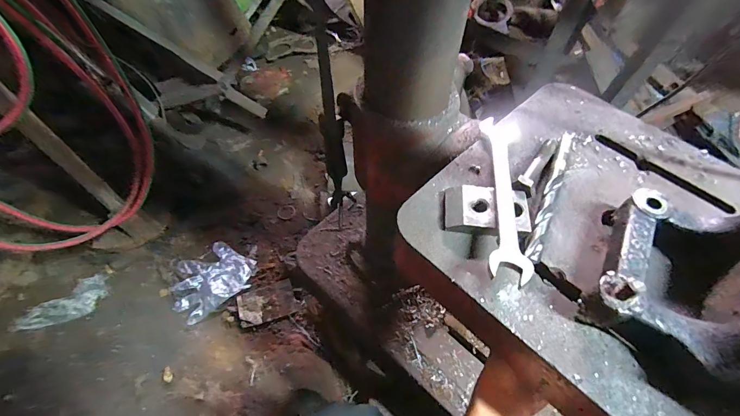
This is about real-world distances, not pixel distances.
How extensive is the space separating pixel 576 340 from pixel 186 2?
1.20m

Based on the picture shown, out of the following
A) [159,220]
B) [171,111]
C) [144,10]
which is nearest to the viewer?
[144,10]

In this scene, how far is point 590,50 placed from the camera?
1447mm

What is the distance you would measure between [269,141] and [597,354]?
1205 millimetres

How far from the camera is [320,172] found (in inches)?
49.57

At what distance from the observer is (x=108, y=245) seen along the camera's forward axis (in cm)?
103.1

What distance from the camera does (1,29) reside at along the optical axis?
2.004ft

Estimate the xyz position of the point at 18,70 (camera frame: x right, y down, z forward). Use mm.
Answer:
(-621, -242, 647)

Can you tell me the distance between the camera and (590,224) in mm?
332

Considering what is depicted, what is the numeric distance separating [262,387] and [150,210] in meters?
0.61

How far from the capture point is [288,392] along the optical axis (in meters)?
0.85

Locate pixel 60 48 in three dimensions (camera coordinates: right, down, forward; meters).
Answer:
(-0.614, -0.317, 0.727)

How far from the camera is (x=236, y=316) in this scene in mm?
937

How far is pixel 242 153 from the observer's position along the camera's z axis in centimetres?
125.7

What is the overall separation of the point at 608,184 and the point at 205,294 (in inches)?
36.47

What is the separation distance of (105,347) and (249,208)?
51.0 centimetres

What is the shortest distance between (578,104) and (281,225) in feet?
2.86

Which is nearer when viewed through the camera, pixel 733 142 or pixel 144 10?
pixel 144 10

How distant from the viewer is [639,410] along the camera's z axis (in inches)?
9.75

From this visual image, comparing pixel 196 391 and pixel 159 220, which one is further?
pixel 159 220

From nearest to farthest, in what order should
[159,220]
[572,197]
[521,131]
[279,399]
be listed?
[572,197], [521,131], [279,399], [159,220]

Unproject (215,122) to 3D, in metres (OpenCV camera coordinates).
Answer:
(-0.546, -0.303, 1.298)

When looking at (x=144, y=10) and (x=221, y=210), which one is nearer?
(x=144, y=10)
